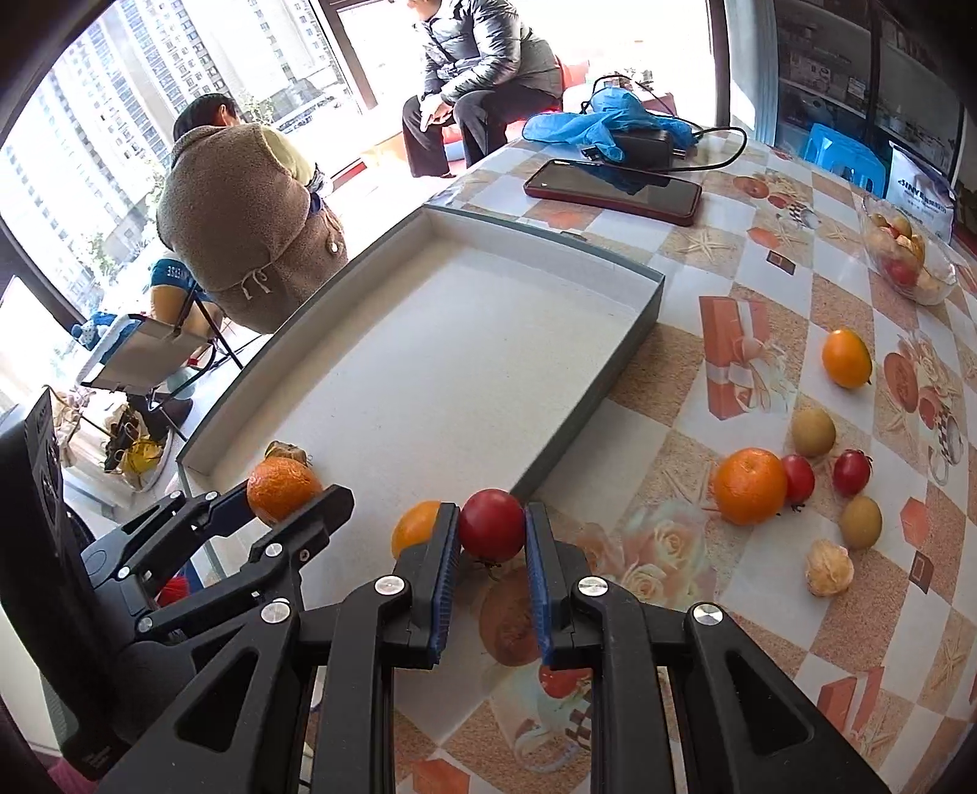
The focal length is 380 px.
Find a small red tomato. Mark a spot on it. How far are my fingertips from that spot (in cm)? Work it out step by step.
Where the fingertips would meet: at (495, 520), depth ≈ 12.9 cm
Small red tomato: at (491, 533), depth ≈ 10.7 cm
Ahead = object depth − fingertip depth = 10.7 − 12.9 = -2.2 cm
Right of the fingertips ≈ -0.1 cm
Down from the fingertips ≈ -0.2 cm
Straight-line distance = √(ahead² + right² + down²) = √((-2.2)² + (-0.1)² + (-0.2)²) = 2.2 cm
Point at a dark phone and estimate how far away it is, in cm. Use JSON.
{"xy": [613, 190], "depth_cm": 27.9}
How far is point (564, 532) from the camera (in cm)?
16.7
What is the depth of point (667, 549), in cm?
15.1
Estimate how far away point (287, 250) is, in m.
0.695
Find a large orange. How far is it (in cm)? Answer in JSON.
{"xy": [751, 487], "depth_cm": 12.8}
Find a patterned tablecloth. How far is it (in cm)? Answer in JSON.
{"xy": [683, 391], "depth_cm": 18.5}
